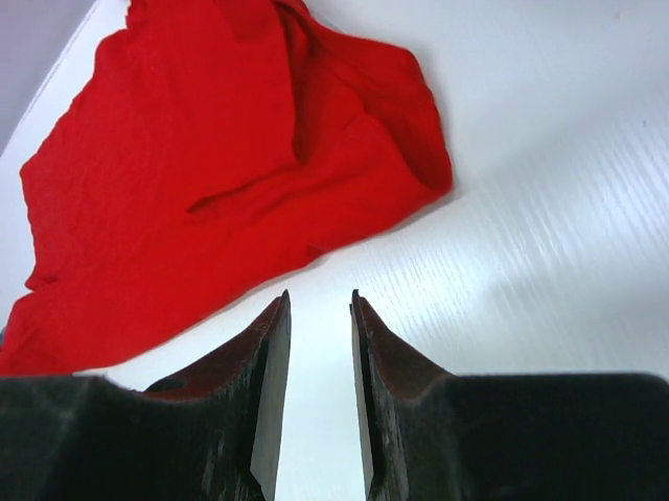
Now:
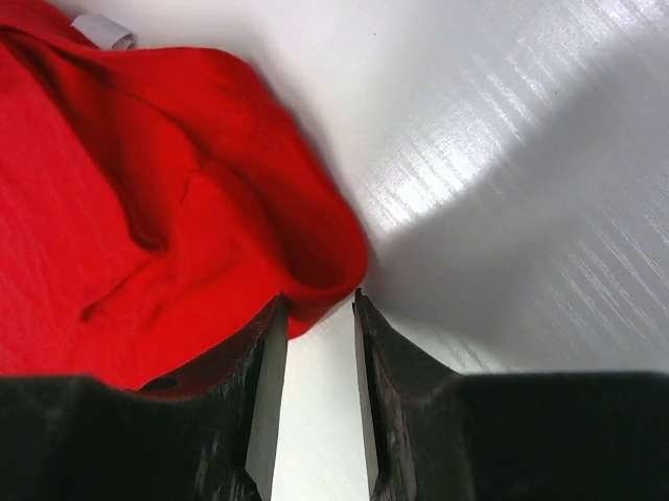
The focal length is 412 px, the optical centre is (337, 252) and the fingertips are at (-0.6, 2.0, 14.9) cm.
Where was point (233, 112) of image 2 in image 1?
[409, 85]
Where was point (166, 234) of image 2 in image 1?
[312, 152]
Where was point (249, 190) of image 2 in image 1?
[390, 131]
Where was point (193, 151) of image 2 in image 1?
[361, 104]
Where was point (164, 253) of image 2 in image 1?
[303, 165]
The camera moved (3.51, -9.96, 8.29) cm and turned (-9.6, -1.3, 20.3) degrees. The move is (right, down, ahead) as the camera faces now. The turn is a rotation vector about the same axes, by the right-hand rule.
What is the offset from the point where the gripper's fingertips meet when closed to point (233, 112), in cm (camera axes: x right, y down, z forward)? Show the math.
Same point in image 1: (409, 85)
Lens distortion: small
With the camera's turn undone = (409, 85) rotated by (9.6, 1.3, -20.3) degrees = (344, -20)
Shift in y = -20 - 112 = -132 px
Pixels from centre = -20 - 252 = -272 px
Depth = (focal length × move down - pixels from centre × move ahead) / shift = (412 × (-9.96) - (-272) × 8.29) / (-132) = (-4103.52 - (-2254.88)) / (-132) = -1848.64 / (-132) = 14.0 cm
Right of the camera = (x - centre x) × depth / focal length = (233 - 337) × 14.0 / 412 = -3.5 cm
Down from the camera = (y - centre y) × depth / focal length = (112 - 252) × 14.0 / 412 = -4.8 cm
From the fingertips = (right, down, depth) - fingertips = (-3.5, -4.8, 14.0) - (-0.6, 2.0, 14.9) = (-2.9, -6.8, -0.9) cm
Would closing now pinch that exact spot? no
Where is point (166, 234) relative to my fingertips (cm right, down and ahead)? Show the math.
Same point in image 1: (312, 152)
Lens distortion: small
With the camera's turn undone = (312, 152) rotated by (9.6, 1.3, -20.3) degrees = (273, 91)
Shift in y = 91 - 234 = -143 px
Pixels from centre = 91 - 252 = -161 px
Depth = (focal length × move down - pixels from centre × move ahead) / shift = (412 × (-9.96) - (-161) × 8.29) / (-143) = (-4103.52 - (-1334.69)) / (-143) = -2768.83 / (-143) = 19.4 cm
Right of the camera = (x - centre x) × depth / focal length = (166 - 337) × 19.4 / 412 = -8.1 cm
Down from the camera = (y - centre y) × depth / focal length = (234 - 252) × 19.4 / 412 = -0.8 cm
From the fingertips = (right, down, depth) - fingertips = (-8.1, -0.8, 19.4) - (-0.6, 2.0, 14.9) = (-7.5, -2.8, 4.5) cm
Would closing now pinch that exact spot? no
